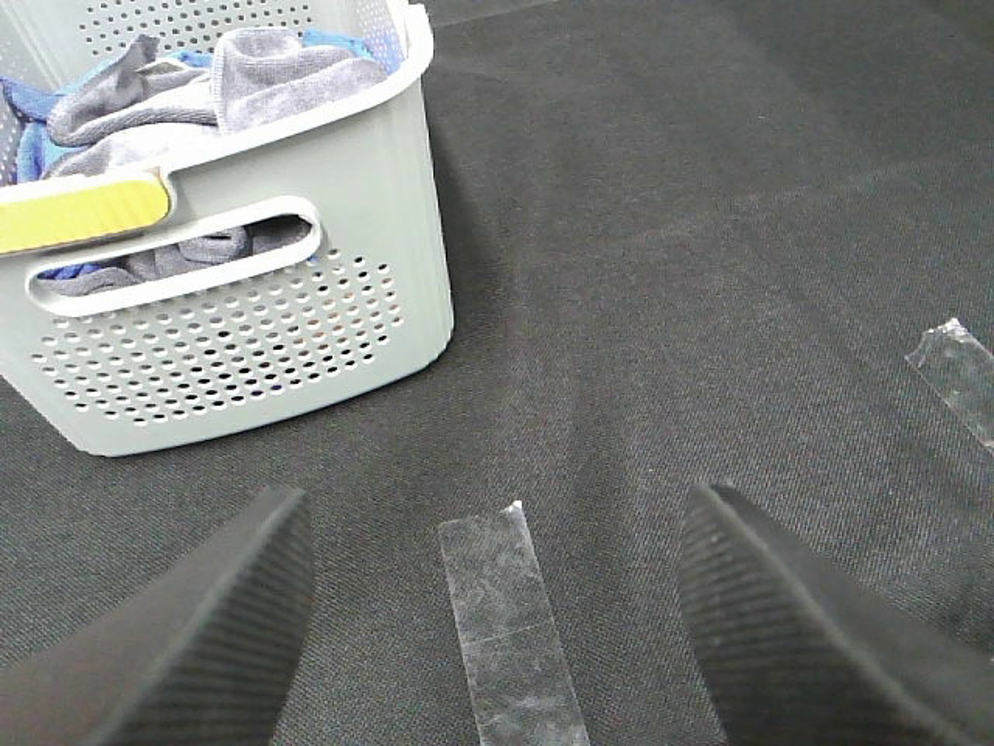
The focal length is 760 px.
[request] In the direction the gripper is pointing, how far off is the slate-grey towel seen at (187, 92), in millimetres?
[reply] Something like 390 mm.
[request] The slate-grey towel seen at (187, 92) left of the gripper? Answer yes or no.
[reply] Yes.
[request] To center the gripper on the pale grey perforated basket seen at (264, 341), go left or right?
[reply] That's left.
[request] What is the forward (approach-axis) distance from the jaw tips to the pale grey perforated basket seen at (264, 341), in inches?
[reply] 10.2 in or so.
